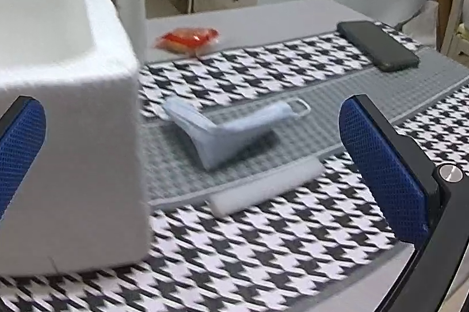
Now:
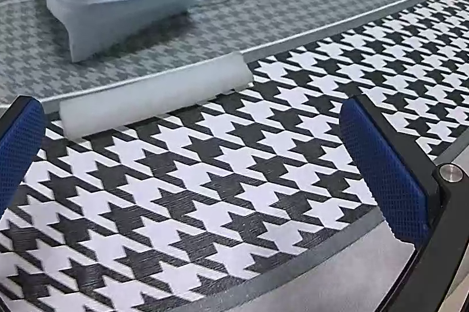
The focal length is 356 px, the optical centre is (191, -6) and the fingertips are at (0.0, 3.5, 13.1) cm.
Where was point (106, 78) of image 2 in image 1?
[231, 178]
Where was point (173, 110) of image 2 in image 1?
[280, 194]
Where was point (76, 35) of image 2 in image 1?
[213, 153]
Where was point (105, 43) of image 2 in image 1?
[227, 156]
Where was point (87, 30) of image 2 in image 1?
[219, 149]
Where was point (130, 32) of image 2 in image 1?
[241, 148]
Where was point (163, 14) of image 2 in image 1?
[260, 135]
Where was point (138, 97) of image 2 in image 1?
[259, 187]
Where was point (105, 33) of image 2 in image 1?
[228, 150]
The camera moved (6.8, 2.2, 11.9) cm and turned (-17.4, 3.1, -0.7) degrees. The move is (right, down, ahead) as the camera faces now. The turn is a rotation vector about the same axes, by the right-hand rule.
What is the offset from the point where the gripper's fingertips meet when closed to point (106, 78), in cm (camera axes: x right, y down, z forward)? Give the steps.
Match in image 1: (231, 178)
Lens distortion: too large to triangulate
Estimated depth ≈ 20.2 cm
Right of the camera ≈ -5.0 cm
Down from the camera ≈ 5.0 cm
Offset = (right, down, depth) - fingertips = (-5.0, 5.0, 20.2) - (0.0, 3.5, 13.1) = (-5.0, 1.5, 7.1) cm
Is that point where the fingertips would close? no
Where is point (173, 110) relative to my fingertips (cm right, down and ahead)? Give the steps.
Match in image 1: (280, 194)
Lens distortion: too large to triangulate
Estimated depth ≈ 18.6 cm
Right of the camera ≈ -1.0 cm
Down from the camera ≈ 6.3 cm
Offset = (right, down, depth) - fingertips = (-1.0, 6.3, 18.6) - (0.0, 3.5, 13.1) = (-1.0, 2.8, 5.5) cm
Is that point where the fingertips would close? no
